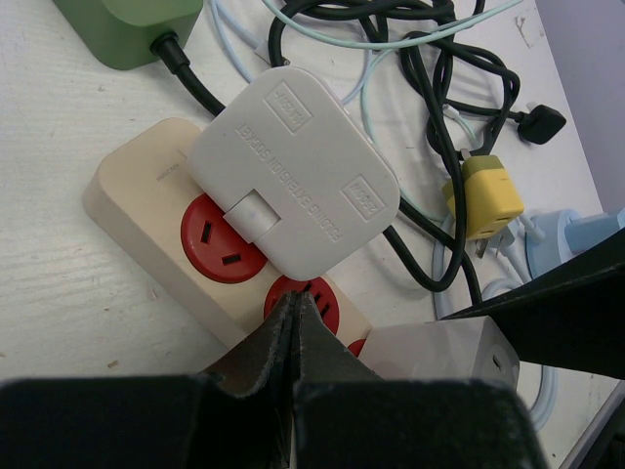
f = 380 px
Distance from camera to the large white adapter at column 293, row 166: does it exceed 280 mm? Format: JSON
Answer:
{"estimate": false}
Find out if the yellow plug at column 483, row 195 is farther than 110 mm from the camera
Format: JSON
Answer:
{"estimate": true}
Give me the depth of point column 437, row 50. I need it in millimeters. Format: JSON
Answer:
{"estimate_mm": 326}
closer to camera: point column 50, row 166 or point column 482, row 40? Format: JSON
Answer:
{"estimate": "point column 50, row 166"}
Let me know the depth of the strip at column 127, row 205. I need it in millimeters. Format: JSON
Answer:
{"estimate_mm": 126}
